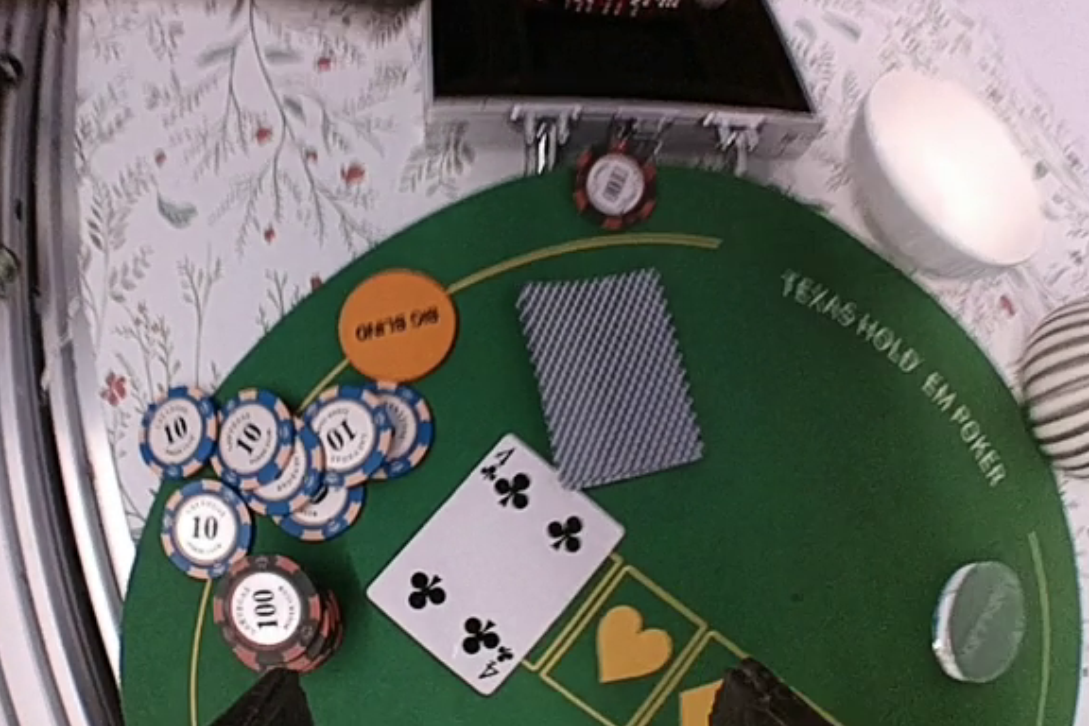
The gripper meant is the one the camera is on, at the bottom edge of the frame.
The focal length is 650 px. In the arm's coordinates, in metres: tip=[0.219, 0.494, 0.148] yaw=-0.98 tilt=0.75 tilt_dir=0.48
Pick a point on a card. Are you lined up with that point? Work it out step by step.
Card: at (507, 553)
Going straight down, the gripper lands at: (472, 625)
Offset right in the image ≈ 0.013 m
Offset up in the image ≈ 0.027 m
Image right, in the arm's axes = (cos(yaw), sin(yaw)) = (cos(-0.98), sin(-0.98)) = (0.557, -0.830)
Image up, in the arm's axes = (-sin(yaw), cos(yaw)) = (0.830, 0.557)
Move = offset right × image right + offset up × image up = 0.013 × (0.557, -0.830) + 0.027 × (0.830, 0.557) = (0.030, 0.004) m
Goal = tip + move = (0.219, 0.494) + (0.030, 0.004) = (0.249, 0.498) m
Length of the move = √(0.030² + 0.004²) = 0.030 m
Lined up (within 0.02 m)? 0.030 ≥ 0.02, so no
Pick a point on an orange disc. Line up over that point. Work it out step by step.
Orange disc: at (397, 322)
Going straight down, the gripper lands at: (472, 625)
Offset right in the image ≈ -0.030 m
Offset up in the image ≈ 0.121 m
Image right, in the arm's axes = (cos(yaw), sin(yaw)) = (cos(-0.98), sin(-0.98)) = (0.557, -0.830)
Image up, in the arm's axes = (-sin(yaw), cos(yaw)) = (0.830, 0.557)
Move = offset right × image right + offset up × image up = -0.030 × (0.557, -0.830) + 0.121 × (0.830, 0.557) = (0.084, 0.092) m
Goal = tip + move = (0.219, 0.494) + (0.084, 0.092) = (0.303, 0.586) m
Length of the move = √(0.084² + 0.092²) = 0.125 m
Already lined up (within 0.02 m)? 0.125 ≥ 0.02, so no
